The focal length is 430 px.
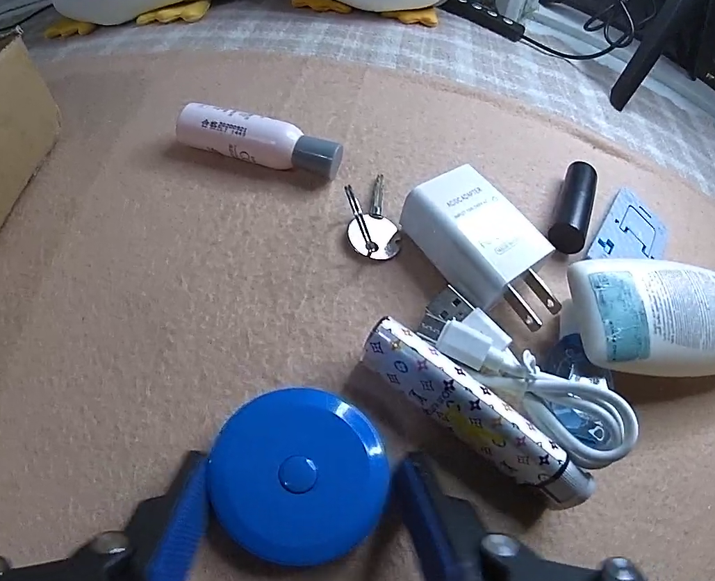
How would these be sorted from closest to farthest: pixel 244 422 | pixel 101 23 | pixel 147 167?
pixel 244 422
pixel 147 167
pixel 101 23

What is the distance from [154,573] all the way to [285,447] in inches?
2.06

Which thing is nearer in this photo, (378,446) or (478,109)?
(378,446)

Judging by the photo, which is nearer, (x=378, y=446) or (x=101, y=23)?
(x=378, y=446)

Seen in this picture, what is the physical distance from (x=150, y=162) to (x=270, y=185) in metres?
0.06

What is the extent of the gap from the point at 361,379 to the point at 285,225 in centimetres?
6.6

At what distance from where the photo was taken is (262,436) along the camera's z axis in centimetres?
10.7

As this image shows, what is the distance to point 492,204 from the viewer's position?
0.487 feet

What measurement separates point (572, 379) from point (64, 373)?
0.564 ft

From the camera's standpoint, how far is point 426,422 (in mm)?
129

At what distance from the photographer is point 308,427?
0.11 meters

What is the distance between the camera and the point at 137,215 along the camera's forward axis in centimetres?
15.7

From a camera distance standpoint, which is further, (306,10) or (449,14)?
(449,14)

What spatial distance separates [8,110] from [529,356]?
0.23 metres

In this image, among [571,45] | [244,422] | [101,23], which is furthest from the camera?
[571,45]

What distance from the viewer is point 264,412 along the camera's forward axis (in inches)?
4.35

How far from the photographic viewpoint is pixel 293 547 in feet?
0.31

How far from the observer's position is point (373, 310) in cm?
14.7

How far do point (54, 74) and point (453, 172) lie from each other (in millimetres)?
273

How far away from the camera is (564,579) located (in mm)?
61

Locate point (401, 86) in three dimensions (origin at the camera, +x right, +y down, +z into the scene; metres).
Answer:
(0.026, -0.113, 0.217)

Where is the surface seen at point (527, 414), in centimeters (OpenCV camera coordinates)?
(5.2, 3.6, 11.9)

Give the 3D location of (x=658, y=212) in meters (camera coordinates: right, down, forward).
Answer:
(0.175, -0.051, 0.201)
